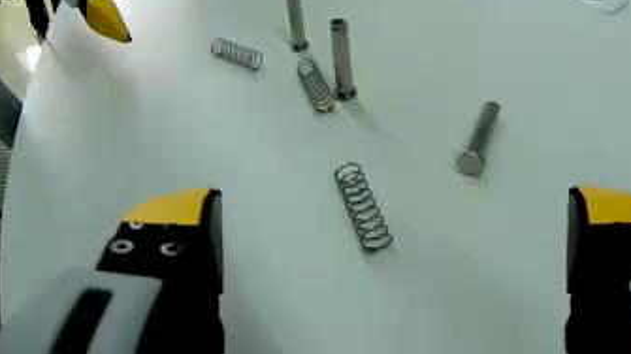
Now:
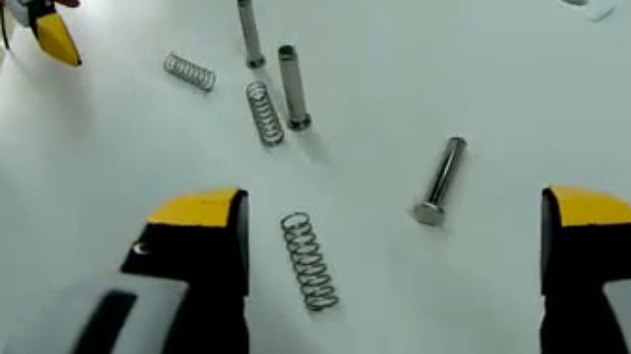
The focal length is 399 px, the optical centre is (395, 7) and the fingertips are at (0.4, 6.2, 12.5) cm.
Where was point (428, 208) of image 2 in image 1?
[470, 156]
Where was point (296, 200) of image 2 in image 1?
[347, 158]
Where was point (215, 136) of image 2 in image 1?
[264, 109]
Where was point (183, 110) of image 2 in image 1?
[231, 86]
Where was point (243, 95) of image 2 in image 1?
[293, 71]
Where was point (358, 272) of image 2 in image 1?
[406, 218]
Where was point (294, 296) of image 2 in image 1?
[345, 242]
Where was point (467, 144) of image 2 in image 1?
[500, 110]
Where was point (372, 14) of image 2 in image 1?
[404, 7]
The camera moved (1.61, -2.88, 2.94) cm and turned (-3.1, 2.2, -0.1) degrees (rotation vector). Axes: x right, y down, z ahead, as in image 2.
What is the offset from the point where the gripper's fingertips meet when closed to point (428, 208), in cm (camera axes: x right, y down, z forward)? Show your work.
Same point in image 1: (470, 156)
Lens distortion: too large to triangulate
Depth by eye ≈ 18.0 cm
Right of the camera ≈ 1.6 cm
Down from the camera ≈ 10.0 cm
From the fingertips = (right, down, depth) - fingertips = (1.6, 10.0, 18.0) - (0.4, 6.2, 12.5) = (1.2, 3.8, 5.5) cm
Between the fingers? no
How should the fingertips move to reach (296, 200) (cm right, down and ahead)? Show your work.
Same point in image 1: (347, 158)
Lens distortion: too large to triangulate
Depth by eye ≈ 19.4 cm
Right of the camera ≈ -5.4 cm
Down from the camera ≈ 10.5 cm
From the fingertips = (right, down, depth) - fingertips = (-5.4, 10.5, 19.4) - (0.4, 6.2, 12.5) = (-5.8, 4.3, 6.9) cm
Between the fingers? no
